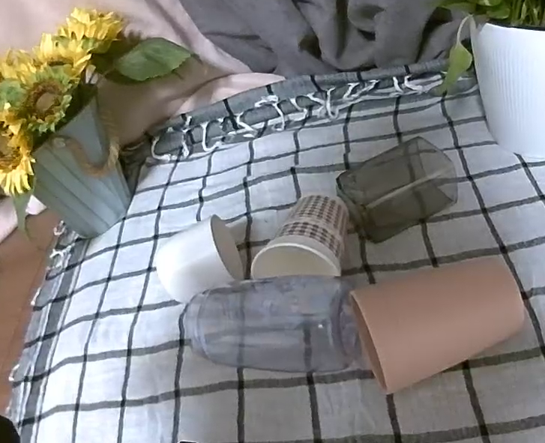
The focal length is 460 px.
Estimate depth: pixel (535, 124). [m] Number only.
0.403
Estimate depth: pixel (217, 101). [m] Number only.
0.652
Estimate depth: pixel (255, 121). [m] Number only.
0.625
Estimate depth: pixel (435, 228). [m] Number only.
0.402
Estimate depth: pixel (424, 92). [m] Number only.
0.568
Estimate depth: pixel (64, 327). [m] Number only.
0.487
